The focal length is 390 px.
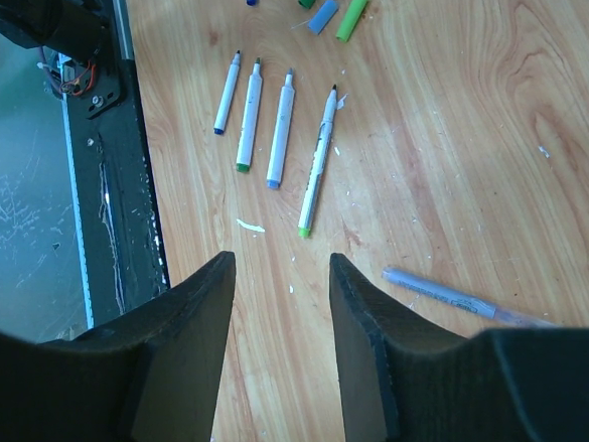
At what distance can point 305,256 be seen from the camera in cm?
34.0

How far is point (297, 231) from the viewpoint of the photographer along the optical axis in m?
0.346

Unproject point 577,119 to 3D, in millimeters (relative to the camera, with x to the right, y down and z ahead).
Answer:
(189, -68, 255)

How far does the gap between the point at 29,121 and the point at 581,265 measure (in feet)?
2.198

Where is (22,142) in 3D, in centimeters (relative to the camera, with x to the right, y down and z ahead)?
(-39.4, -11.4, 56.3)

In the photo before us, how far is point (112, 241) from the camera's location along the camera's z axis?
0.453 m

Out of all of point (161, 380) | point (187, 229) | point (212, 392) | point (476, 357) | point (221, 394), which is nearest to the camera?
point (476, 357)

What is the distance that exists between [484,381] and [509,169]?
276 mm

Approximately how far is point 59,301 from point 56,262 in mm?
50

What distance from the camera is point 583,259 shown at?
248mm

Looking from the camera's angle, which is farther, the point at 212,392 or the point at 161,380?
the point at 212,392

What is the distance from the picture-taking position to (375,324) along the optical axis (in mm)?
82

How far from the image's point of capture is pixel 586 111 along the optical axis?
253 millimetres

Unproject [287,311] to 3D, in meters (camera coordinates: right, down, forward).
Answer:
(-0.006, 0.079, 0.344)

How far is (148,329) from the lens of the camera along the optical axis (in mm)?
79

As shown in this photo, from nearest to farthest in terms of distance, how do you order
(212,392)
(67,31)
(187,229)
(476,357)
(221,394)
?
(476,357)
(212,392)
(221,394)
(187,229)
(67,31)

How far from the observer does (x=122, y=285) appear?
0.439 m

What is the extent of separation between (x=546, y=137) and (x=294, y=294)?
225 mm

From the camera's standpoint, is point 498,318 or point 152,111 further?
point 152,111

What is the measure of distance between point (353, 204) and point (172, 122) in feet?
0.763

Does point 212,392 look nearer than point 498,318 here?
Yes

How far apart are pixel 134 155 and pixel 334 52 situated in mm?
258

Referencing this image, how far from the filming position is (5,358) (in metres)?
0.038
